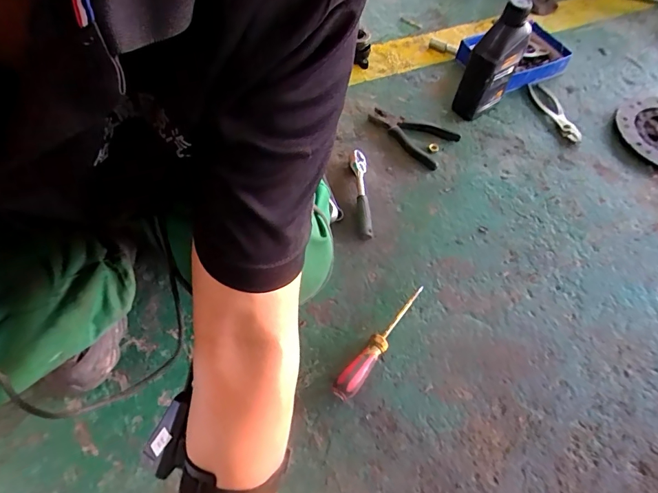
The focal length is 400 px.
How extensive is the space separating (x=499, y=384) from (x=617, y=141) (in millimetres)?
590

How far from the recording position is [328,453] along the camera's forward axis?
1.760 feet

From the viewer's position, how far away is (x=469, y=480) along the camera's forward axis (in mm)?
526

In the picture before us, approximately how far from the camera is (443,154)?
2.661 feet

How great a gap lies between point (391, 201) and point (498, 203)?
20.5cm

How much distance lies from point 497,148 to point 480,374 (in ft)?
1.53

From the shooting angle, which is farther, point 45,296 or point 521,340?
point 521,340

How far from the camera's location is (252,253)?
0.26 meters

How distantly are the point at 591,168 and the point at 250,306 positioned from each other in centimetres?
82.4

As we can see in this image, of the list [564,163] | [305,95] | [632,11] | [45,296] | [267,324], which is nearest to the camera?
[305,95]

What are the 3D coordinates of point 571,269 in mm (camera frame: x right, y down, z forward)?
(421, 41, 688)

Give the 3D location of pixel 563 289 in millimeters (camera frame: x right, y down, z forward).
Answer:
(399, 74, 676)

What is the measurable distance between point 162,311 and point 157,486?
239 millimetres

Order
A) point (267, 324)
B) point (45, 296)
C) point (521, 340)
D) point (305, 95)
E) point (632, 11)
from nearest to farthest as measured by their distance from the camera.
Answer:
1. point (305, 95)
2. point (267, 324)
3. point (45, 296)
4. point (521, 340)
5. point (632, 11)

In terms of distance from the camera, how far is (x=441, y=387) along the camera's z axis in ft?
1.91

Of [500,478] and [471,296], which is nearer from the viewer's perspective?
[500,478]

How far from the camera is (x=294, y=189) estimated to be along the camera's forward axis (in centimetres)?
25.3

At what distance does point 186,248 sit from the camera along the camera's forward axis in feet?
1.25

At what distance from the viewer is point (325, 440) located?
1.791 ft

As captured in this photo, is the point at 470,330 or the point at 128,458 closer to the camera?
the point at 128,458

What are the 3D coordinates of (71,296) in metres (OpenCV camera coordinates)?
(-0.314, 0.061, 0.496)

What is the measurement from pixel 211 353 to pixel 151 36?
20.8 centimetres

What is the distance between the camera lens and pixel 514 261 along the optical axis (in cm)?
69.2
